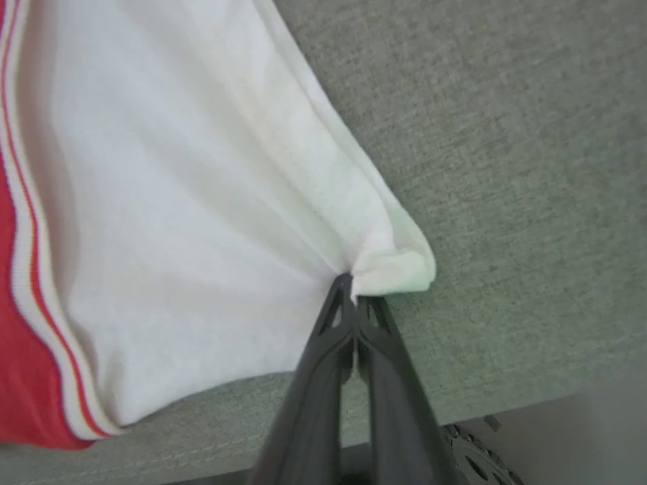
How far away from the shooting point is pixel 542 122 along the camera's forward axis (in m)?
0.089

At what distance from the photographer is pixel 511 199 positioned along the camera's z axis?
0.096 meters

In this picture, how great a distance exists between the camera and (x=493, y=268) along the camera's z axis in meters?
0.102

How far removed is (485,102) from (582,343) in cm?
8.4

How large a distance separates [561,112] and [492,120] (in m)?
0.020

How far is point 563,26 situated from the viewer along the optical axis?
82mm

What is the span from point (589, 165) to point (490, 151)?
0.030m

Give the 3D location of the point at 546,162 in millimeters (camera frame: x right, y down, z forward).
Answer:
(65, -24, 92)

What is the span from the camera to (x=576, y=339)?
102mm

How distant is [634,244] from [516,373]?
0.055 m

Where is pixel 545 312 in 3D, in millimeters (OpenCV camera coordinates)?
(72, 23, 102)

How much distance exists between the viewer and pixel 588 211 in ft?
0.303

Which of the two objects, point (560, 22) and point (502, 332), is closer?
point (560, 22)

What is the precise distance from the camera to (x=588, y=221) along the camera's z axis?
0.093 metres

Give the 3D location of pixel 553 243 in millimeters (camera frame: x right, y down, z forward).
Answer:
(71, 0, 97)

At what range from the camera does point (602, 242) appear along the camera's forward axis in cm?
9.3

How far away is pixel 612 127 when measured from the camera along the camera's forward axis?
8.5 cm

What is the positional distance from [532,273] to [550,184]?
2.8cm

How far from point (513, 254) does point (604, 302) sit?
0.033 m
